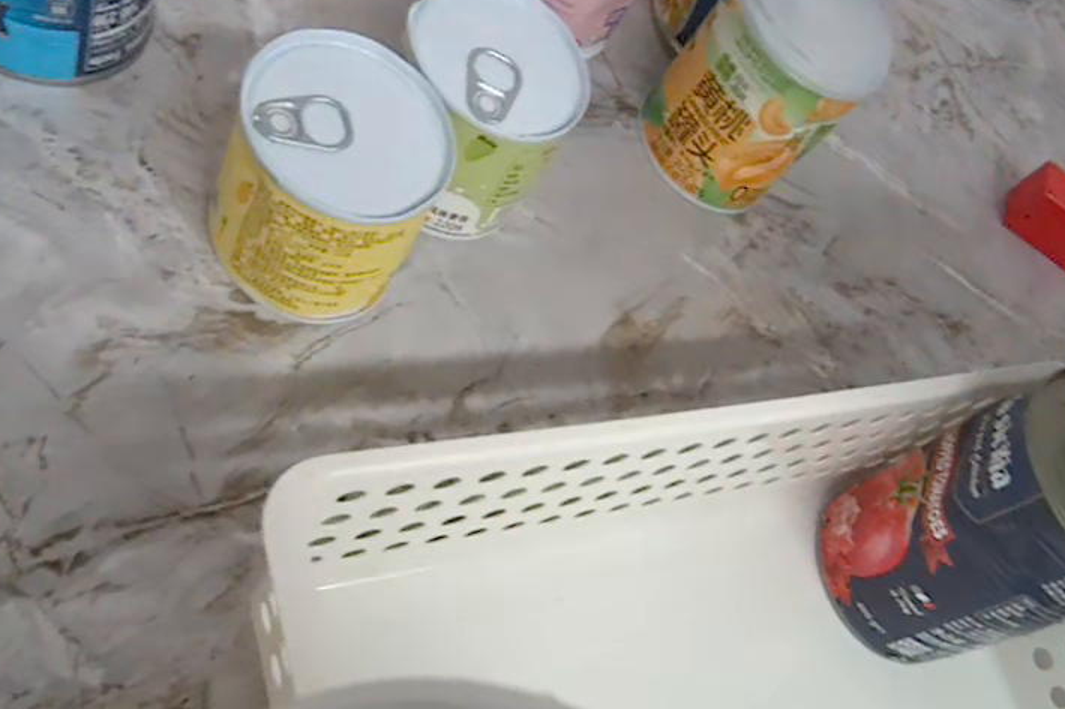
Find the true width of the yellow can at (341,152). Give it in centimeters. ~7 centimeters
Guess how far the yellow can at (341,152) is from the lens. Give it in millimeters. ~331 millimeters
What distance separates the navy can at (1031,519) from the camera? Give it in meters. ~0.33 meters
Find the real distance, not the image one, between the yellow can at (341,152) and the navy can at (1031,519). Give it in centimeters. ~25 centimeters
